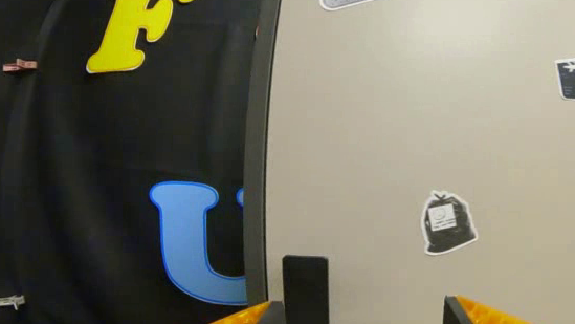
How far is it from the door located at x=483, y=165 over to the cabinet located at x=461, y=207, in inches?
About 1.7 in.
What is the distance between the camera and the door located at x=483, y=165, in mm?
234 mm.
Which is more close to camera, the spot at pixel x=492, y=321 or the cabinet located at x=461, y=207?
Pretty sure it's the spot at pixel x=492, y=321.
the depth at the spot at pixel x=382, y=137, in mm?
253 mm, roughly.
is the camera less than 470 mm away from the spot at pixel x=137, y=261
no
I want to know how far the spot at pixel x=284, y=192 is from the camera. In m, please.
Depth: 0.265 m.
